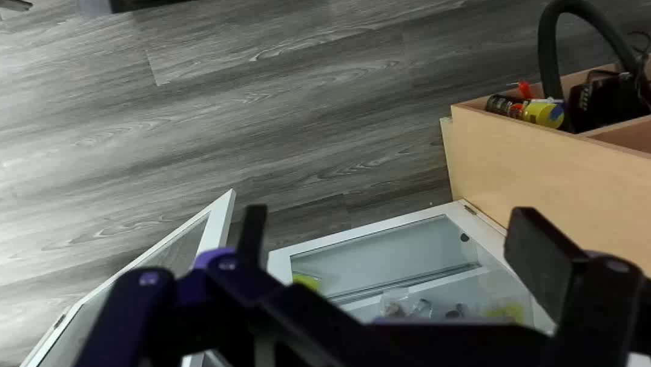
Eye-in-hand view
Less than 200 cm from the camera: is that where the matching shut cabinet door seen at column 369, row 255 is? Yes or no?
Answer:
yes
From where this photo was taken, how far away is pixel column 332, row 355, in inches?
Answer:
3.1 in
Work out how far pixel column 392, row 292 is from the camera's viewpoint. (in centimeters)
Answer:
105.7 cm
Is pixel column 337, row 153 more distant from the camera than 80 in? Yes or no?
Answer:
no
